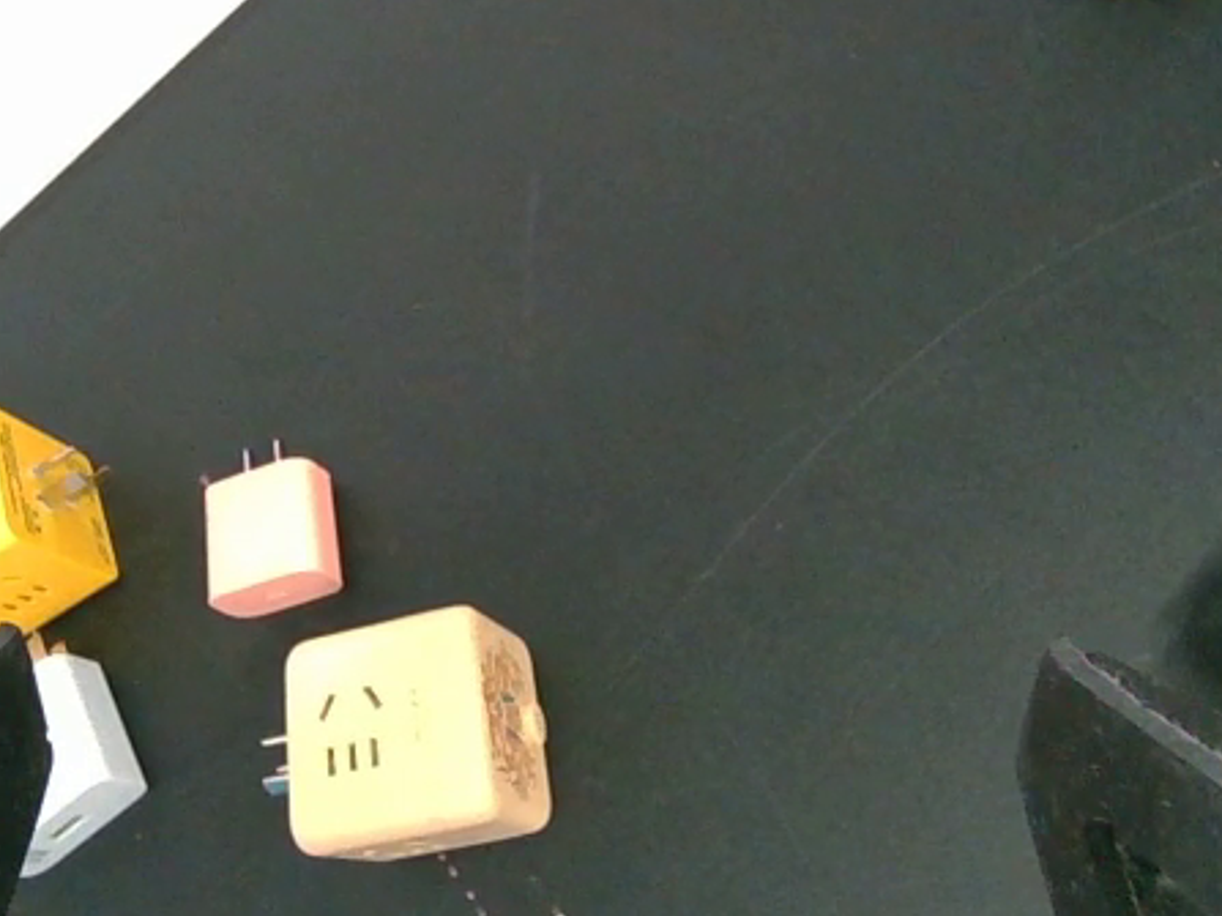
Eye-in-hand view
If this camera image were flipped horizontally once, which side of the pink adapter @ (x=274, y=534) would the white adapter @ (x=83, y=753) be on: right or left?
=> right
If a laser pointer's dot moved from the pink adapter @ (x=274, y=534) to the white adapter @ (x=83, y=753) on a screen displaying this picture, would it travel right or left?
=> left
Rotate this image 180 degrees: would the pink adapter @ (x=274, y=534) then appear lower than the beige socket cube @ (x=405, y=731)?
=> yes
